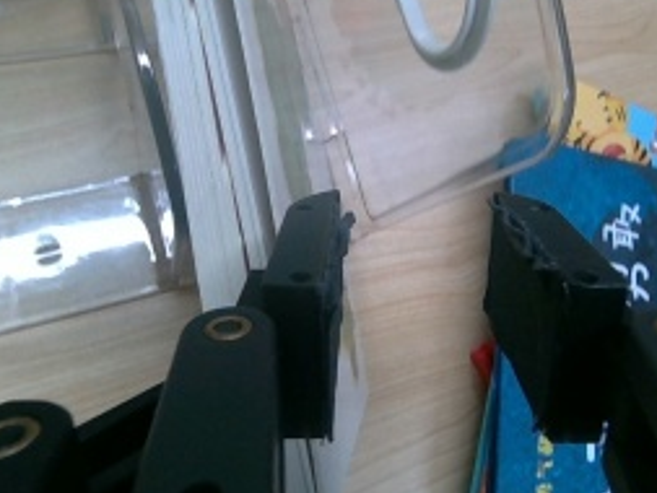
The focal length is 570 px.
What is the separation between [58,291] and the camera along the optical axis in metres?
0.215

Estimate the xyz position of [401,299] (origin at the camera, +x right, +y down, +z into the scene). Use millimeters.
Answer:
(33, 24, 251)

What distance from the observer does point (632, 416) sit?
71 millimetres

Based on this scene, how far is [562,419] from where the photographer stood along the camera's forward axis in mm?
82

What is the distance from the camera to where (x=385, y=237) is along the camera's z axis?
0.253 metres

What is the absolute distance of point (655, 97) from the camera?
1.014 feet

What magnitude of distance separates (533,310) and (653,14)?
1.044 ft

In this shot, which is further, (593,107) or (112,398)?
(593,107)

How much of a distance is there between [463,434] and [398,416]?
1.28 inches

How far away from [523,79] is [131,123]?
162 mm

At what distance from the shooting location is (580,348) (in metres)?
0.078

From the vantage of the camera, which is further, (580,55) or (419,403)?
(580,55)

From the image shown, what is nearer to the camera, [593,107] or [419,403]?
[419,403]

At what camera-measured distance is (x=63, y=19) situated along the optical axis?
0.229m

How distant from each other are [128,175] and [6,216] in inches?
1.78

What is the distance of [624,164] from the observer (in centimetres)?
25.8

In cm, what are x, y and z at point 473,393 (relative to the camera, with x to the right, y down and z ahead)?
(6.6, 6.6, 25.4)
